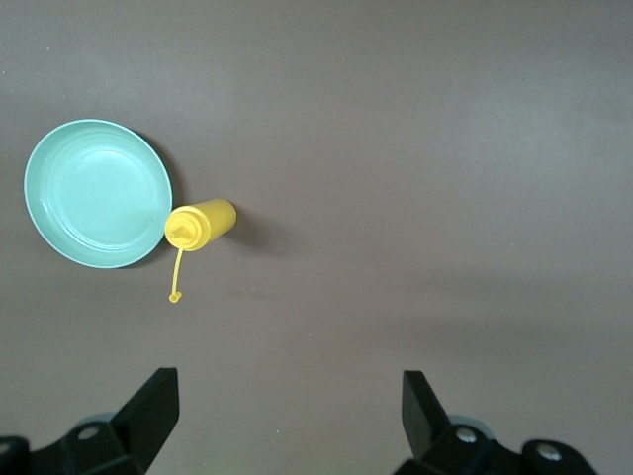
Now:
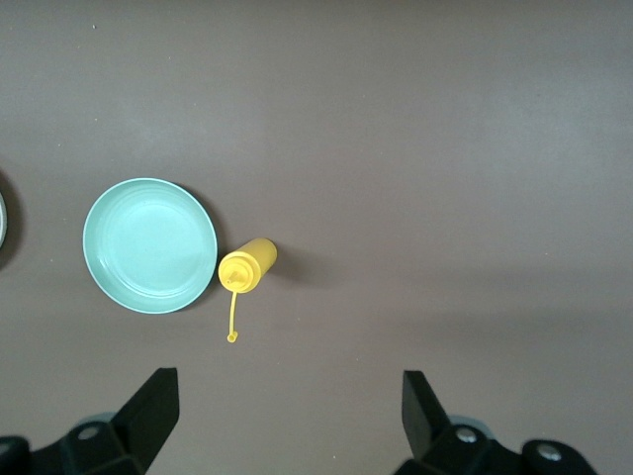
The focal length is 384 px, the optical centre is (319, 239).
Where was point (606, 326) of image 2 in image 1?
[560, 323]
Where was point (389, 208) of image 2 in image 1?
[358, 181]
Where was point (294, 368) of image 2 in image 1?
[244, 338]
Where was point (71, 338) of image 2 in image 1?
[6, 287]
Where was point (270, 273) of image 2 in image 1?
[227, 237]
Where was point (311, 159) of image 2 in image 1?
[281, 120]
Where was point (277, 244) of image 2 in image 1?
[237, 207]
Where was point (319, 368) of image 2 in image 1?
[270, 341]
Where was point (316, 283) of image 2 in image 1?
[275, 252]
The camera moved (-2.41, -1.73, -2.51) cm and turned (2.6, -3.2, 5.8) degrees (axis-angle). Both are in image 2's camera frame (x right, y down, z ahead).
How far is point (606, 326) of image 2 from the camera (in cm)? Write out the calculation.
Same point in image 1: (560, 323)
Lens distortion: small
With the camera's turn undone = (560, 323) rotated by (-2.6, 3.2, -5.8) degrees = (602, 318)
Parallax in y = 318 − 326 = -8 px, too small to triangulate
Depth ≈ 55.2 cm
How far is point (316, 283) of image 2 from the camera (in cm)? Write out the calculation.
Same point in image 1: (275, 252)
Lens distortion: small
With the camera's turn undone = (275, 252) rotated by (-2.6, 3.2, -5.8) degrees = (299, 273)
Parallax in x = 299 − 316 = -17 px
Pixels from centre = 299 − 319 = -20 px
Depth = (focal length × move right − pixels from centre × move ahead) / parallax = (384 × (-2.41) − (-20) × (-2.51)) / (-17) = (-925.44 − 50.2) / (-17) = -975.64 / (-17) = 57.4 cm
